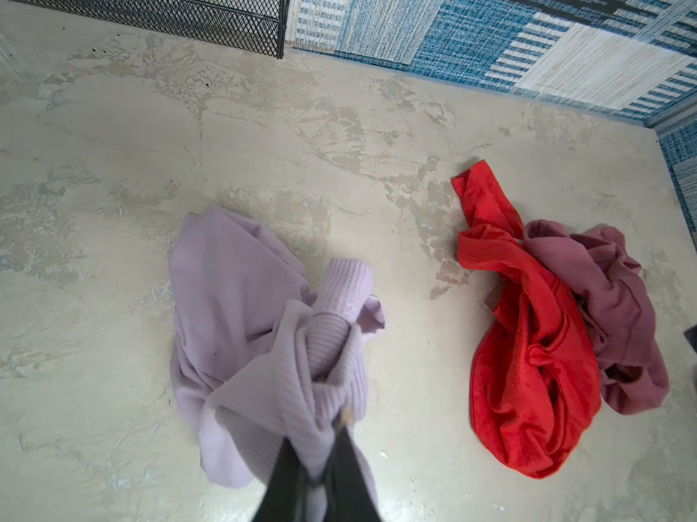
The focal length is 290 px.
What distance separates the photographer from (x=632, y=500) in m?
0.423

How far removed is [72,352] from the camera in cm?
25.8

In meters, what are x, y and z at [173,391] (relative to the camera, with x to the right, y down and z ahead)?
(-0.176, 0.122, 0.279)

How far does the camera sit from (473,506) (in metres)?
0.354

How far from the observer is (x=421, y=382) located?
1.210 ft

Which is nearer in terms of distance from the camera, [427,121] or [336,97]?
[336,97]

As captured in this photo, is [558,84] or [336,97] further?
[558,84]

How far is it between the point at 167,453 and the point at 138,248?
0.647ft

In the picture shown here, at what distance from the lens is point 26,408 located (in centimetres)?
23.8

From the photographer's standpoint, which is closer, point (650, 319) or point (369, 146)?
point (650, 319)

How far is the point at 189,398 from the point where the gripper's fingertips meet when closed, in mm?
231

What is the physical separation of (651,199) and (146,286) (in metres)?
0.828

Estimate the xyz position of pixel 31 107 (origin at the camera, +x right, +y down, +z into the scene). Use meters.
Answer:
(-0.364, -0.165, 0.293)

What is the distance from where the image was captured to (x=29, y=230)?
10.51 inches

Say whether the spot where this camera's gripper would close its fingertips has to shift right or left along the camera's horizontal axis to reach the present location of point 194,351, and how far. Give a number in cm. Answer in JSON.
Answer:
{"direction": "left", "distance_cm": 13.8}

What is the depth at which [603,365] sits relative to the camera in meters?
0.364

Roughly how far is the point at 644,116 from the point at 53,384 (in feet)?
3.460

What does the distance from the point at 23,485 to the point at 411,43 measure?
2.221 ft

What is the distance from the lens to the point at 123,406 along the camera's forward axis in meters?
0.263

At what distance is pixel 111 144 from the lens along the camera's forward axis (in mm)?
312

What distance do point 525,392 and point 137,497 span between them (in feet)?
1.287

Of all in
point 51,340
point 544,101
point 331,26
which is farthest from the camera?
point 544,101

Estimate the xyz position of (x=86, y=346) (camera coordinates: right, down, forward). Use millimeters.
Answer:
(-258, 79, 263)

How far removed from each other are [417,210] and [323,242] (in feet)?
0.487

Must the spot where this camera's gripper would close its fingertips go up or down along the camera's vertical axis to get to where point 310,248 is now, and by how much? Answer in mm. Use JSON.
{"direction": "up", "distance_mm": 64}

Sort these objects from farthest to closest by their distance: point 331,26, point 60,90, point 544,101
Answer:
1. point 544,101
2. point 331,26
3. point 60,90

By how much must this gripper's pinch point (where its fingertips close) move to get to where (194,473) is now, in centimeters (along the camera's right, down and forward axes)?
(-13.6, 14.3, 17.6)
